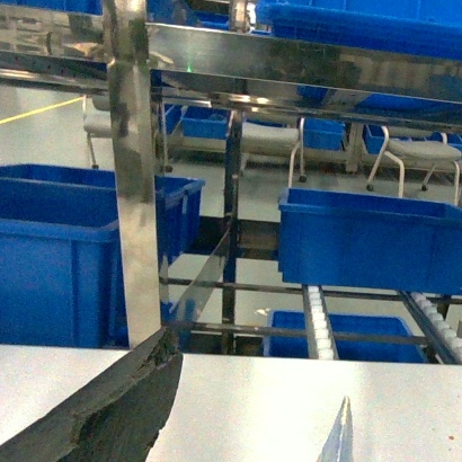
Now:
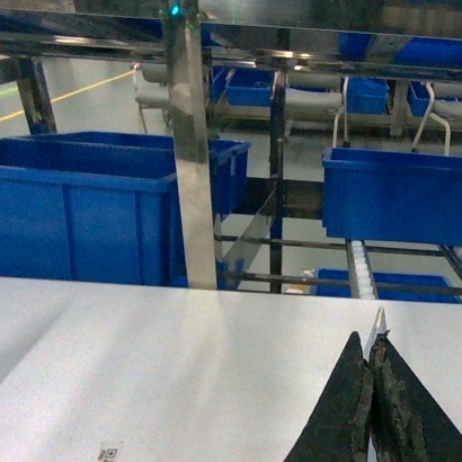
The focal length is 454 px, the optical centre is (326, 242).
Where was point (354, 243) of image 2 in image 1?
[311, 290]
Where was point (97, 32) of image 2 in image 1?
[37, 66]
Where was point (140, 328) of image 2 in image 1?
hidden
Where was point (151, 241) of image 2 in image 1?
[89, 295]
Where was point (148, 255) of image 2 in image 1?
[84, 310]
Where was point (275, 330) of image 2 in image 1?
[226, 399]
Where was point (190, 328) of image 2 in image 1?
hidden
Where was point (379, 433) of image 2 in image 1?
on the gripper
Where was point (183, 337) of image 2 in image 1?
hidden
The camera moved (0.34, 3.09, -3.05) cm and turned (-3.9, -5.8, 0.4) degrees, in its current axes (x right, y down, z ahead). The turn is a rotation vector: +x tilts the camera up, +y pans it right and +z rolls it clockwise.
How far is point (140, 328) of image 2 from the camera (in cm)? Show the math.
Match in image 1: hidden, so can't triangulate
Depth by eye ≈ 51.4 cm
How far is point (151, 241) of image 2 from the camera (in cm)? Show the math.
Match in image 1: (89, 295)
Lens distortion: small
Corrected for the turn = (89, 295) rotated by (3.9, 5.8, -0.4) degrees = (146, 264)
Parallax in y = 264 − 241 = 23 px
Pixels from centre = 264 − 242 = 22 px
Depth = (focal length × move down − pixels from centre × move ahead) ÷ parallax = (454 × 3.09 − 22 × (-3.05)) ÷ 23 = (1402.86 − (-67.1)) ÷ 23 = 1469.96 ÷ 23 = 63.9 cm
